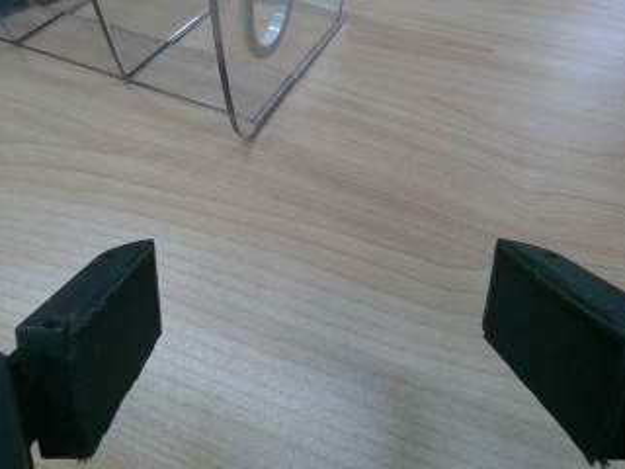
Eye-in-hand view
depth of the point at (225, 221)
The depth is 0.170 m.
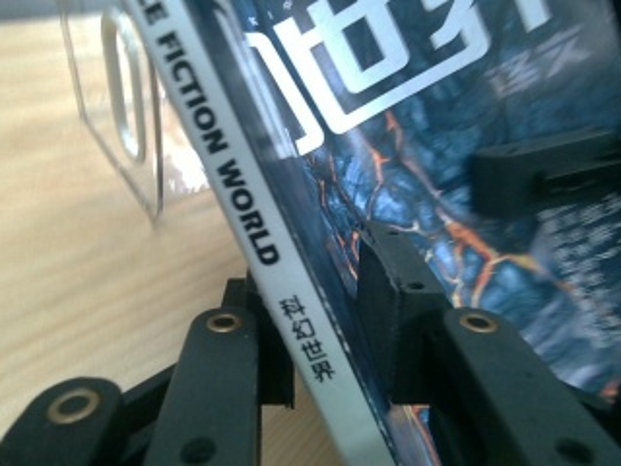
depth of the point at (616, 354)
The depth is 0.169 m.
